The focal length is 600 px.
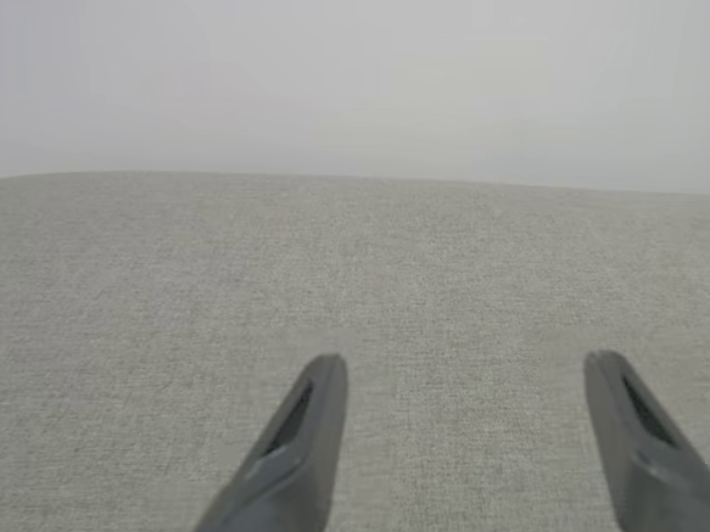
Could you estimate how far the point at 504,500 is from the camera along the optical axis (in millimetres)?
207

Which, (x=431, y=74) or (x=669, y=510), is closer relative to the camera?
(x=669, y=510)

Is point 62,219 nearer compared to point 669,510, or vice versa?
point 669,510

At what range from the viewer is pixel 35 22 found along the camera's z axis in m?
0.587

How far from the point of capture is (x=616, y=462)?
0.079 metres

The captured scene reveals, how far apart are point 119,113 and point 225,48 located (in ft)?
0.413

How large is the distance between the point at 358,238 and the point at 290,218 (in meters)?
0.052

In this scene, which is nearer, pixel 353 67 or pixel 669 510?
pixel 669 510

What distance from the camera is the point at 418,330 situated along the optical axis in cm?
28.6

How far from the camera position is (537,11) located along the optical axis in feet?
1.771

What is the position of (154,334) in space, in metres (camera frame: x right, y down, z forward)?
(-0.092, 0.031, 0.299)

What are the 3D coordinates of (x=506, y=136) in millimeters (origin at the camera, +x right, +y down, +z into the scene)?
(155, -135, 606)

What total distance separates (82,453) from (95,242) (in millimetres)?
170

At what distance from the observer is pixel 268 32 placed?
57.3cm

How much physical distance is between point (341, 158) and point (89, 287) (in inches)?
13.41

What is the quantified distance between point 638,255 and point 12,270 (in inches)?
13.91

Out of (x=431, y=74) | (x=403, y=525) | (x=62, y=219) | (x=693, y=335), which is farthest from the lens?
(x=431, y=74)

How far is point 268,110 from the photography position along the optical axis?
612 millimetres

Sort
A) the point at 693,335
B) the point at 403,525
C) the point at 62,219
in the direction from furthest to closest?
the point at 62,219 > the point at 693,335 > the point at 403,525

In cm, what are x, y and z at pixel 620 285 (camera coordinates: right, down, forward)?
(14.3, 1.0, 30.8)

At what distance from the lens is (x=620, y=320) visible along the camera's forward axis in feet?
0.924

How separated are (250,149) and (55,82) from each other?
0.181 metres

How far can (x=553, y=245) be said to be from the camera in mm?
350
